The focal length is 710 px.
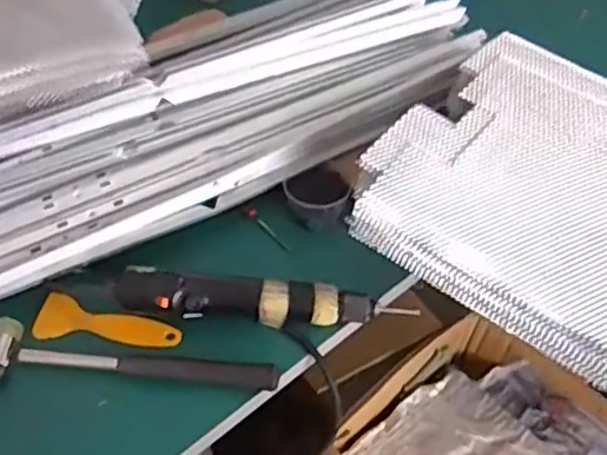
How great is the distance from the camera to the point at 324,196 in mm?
689

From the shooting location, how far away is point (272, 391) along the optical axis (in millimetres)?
579

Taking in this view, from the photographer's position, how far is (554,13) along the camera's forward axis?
0.95 m

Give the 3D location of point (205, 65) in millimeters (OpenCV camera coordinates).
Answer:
(-97, -156, 720)

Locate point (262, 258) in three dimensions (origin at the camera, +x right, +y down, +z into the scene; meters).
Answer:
(-0.040, 0.032, 0.686)

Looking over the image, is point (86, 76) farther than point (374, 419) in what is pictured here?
No

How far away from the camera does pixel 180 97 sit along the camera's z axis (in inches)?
27.15

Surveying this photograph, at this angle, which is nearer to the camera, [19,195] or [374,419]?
[19,195]

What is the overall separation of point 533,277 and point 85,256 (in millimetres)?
393

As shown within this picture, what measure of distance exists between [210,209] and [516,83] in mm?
312

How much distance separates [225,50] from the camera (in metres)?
0.76

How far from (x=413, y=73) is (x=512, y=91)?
0.343 ft

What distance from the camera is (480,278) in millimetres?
639

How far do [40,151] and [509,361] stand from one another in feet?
1.76

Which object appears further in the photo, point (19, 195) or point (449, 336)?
point (449, 336)

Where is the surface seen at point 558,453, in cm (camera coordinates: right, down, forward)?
(27.2, 24.2, 73.6)

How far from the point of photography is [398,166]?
0.62m

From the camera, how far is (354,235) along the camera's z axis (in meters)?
0.69

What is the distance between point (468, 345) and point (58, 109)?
1.651ft

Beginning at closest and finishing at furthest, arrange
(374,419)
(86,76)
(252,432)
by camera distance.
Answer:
(86,76), (374,419), (252,432)

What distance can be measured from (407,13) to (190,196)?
323 mm

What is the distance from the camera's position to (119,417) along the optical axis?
568 mm

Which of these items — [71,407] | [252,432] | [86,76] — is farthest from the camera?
[252,432]
